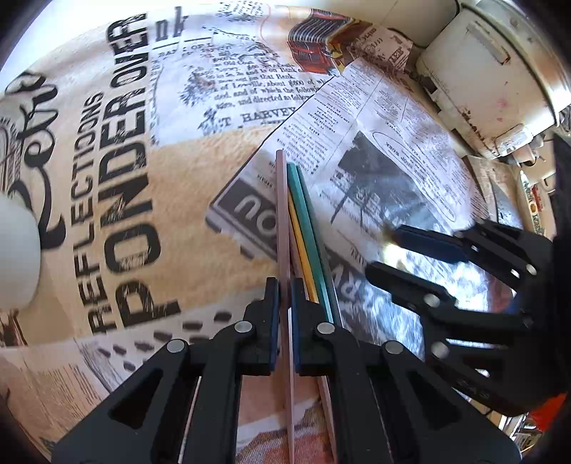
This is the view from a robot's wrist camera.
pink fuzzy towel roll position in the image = no pink fuzzy towel roll in view
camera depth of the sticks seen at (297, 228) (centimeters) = 13.4
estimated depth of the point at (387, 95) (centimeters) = 22.1
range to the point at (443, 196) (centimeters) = 20.0
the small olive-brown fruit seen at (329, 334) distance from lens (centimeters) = not found
